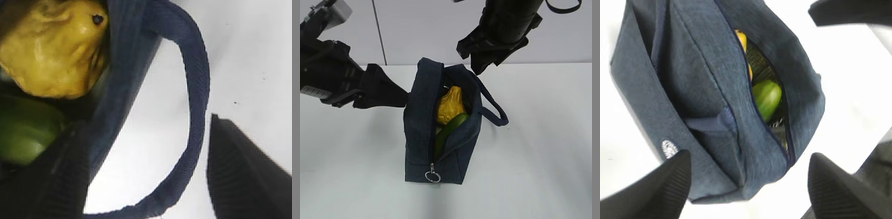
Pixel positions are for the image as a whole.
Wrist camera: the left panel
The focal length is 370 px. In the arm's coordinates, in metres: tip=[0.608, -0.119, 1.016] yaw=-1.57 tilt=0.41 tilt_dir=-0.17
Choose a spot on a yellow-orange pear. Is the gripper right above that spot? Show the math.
Yellow-orange pear: pixel (49, 45)
Where the gripper would land: (127, 91)
Offset right in the image ≈ -0.048 m
Offset up in the image ≈ 0.037 m
Image right, in the arm's axes = (cos(yaw), sin(yaw)) = (cos(-1.57), sin(-1.57)) = (0.001, -1.000)
Image up, in the arm's axes = (-sin(yaw), cos(yaw)) = (1.000, 0.001)
Move = offset right × image right + offset up × image up = -0.048 × (0.001, -1.000) + 0.037 × (1.000, 0.001) = (0.037, 0.048) m
Target = tip + move = (0.608, -0.119) + (0.037, 0.048) = (0.645, -0.071) m
Length of the move = √(0.037² + 0.048²) = 0.061 m
Lined up (within 0.02 m)? 0.061 ≥ 0.02, so no
